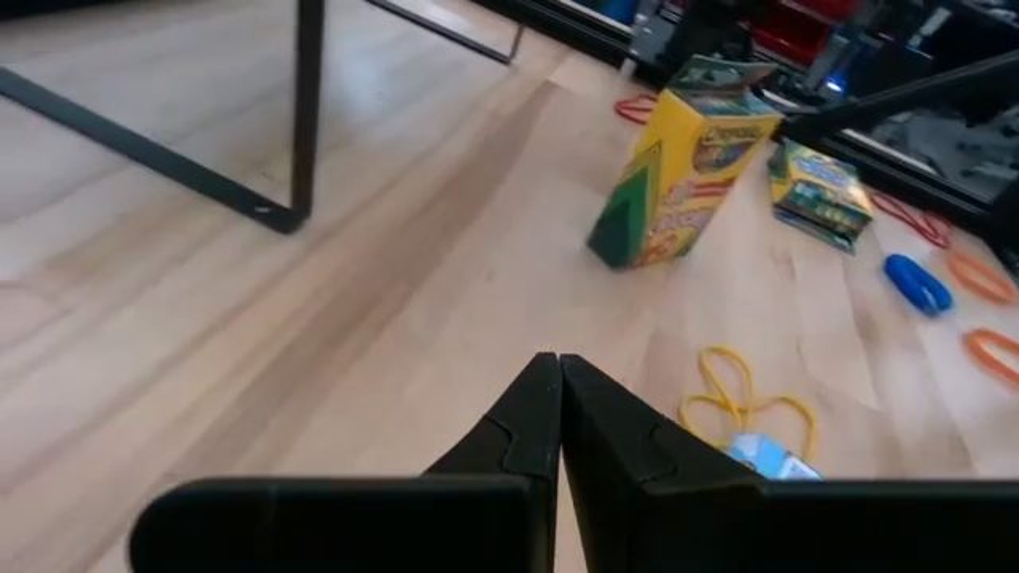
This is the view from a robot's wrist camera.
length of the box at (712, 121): 12.3 centimetres
